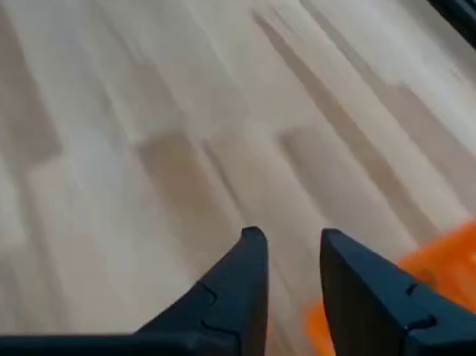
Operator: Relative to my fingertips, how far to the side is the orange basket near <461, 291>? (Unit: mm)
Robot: My estimate is 110 millimeters right.
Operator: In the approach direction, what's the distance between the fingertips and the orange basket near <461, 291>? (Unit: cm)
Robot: Close to 11.7 centimeters.
